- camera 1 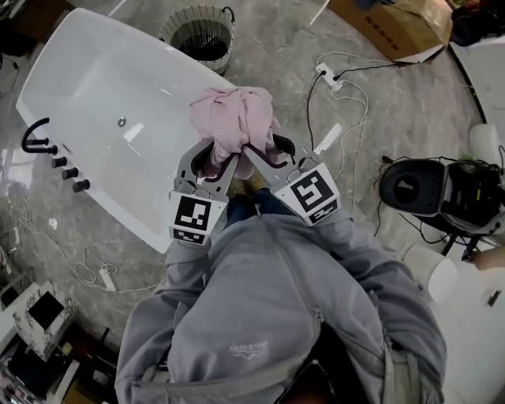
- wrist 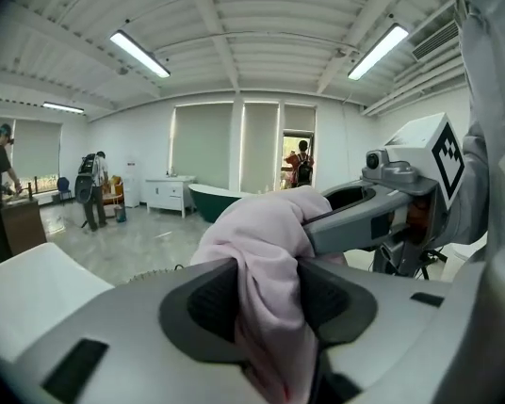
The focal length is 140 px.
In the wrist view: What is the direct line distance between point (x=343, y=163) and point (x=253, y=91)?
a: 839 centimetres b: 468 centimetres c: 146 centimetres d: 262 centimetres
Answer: d
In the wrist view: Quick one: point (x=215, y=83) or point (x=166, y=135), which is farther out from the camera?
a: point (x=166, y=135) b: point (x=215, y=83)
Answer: a
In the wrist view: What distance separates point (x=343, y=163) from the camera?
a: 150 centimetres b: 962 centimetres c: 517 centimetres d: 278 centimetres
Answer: d
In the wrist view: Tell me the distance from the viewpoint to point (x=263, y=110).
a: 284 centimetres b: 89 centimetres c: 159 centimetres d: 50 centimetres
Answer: a
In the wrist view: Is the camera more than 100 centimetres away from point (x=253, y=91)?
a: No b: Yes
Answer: b
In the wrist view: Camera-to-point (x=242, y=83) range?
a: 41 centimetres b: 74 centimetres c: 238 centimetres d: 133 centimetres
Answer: c
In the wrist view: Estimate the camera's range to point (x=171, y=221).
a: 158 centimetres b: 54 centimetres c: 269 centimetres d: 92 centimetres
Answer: c
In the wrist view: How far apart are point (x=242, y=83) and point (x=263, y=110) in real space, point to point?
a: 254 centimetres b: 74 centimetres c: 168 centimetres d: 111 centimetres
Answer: b
